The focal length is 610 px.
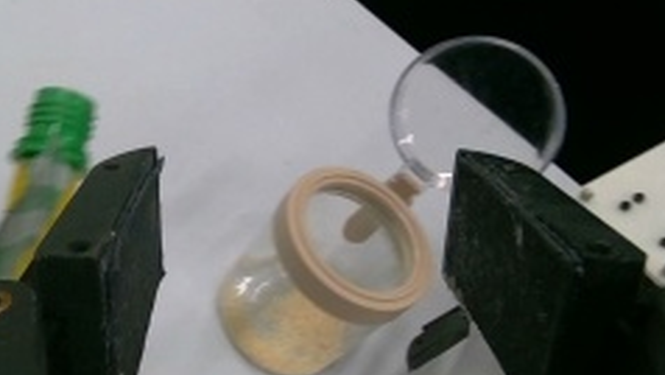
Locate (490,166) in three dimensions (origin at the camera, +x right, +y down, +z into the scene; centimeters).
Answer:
(2.5, -0.3, 10.2)

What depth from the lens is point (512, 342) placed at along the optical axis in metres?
0.091

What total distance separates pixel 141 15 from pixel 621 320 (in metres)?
0.439

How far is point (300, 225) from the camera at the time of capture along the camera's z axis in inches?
10.99

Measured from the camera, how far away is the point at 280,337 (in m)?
0.332

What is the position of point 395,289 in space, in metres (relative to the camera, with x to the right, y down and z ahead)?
(0.028, 0.047, 0.289)

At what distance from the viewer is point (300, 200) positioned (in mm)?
289

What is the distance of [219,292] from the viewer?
346 millimetres

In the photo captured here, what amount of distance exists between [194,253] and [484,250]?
0.275 meters

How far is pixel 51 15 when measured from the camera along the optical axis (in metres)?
0.405

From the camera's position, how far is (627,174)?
0.292 m

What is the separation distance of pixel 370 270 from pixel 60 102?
206 millimetres

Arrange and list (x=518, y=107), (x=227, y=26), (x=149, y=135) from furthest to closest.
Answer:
1. (x=227, y=26)
2. (x=149, y=135)
3. (x=518, y=107)

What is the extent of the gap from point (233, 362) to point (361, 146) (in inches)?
8.62

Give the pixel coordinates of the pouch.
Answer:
[29, 211]

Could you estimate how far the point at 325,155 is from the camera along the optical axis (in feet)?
1.508

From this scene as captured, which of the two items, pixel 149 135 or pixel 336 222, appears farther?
pixel 149 135

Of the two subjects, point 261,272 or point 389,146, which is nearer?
point 261,272
